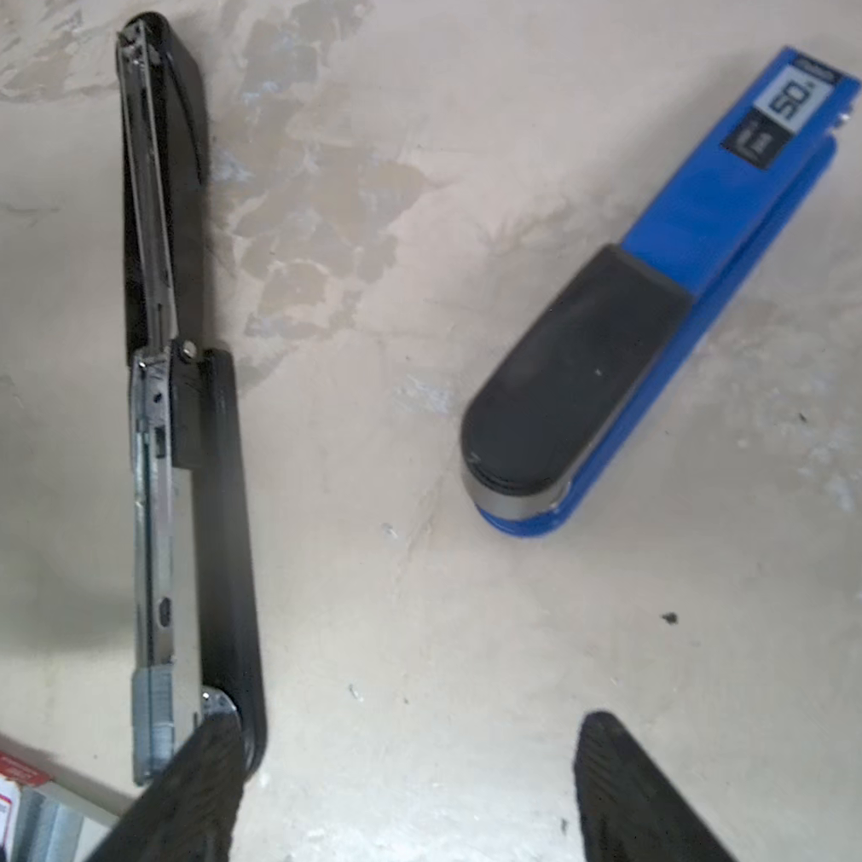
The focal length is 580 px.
- How far left/right must the TCP travel to sit in line with the blue stapler @ (646, 321)? In millimetres, please.
= right 57
- What forward distance along the approach axis separates the fingertips from the blue stapler @ (646, 321)? In millimetres, please. Leave out the unit.
= 69
